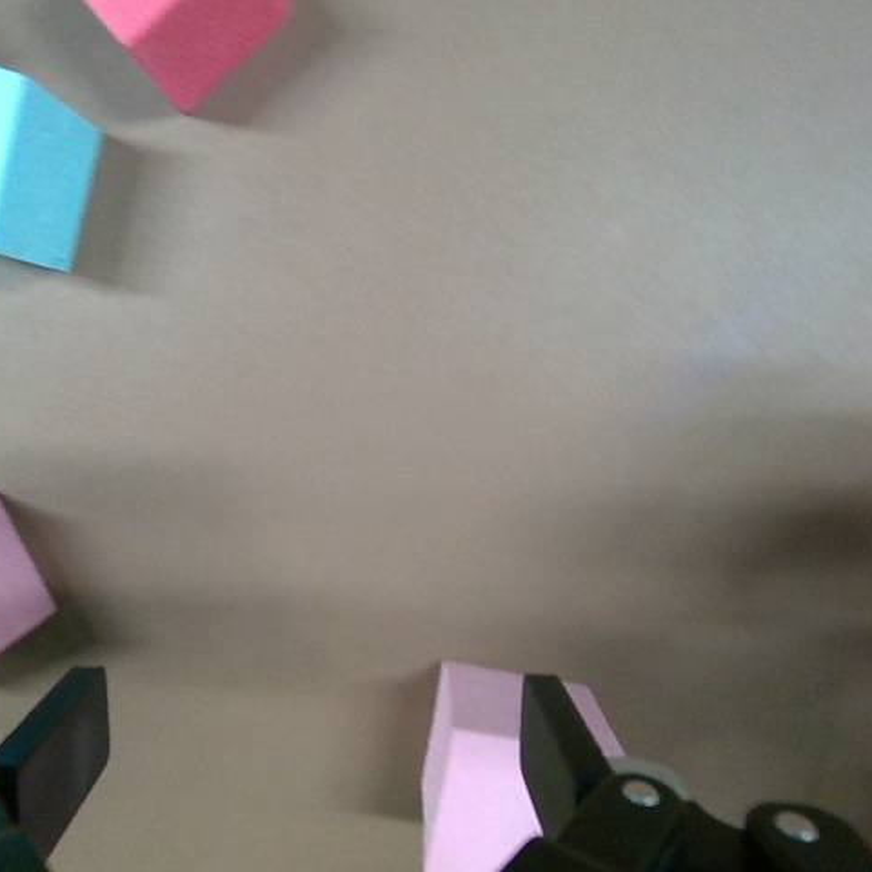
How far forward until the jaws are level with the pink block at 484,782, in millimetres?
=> 75 millimetres
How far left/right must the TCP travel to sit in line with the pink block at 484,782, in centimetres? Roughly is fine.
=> 5 centimetres to the right
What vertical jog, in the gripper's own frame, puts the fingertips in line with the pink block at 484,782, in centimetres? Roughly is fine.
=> 6 centimetres down
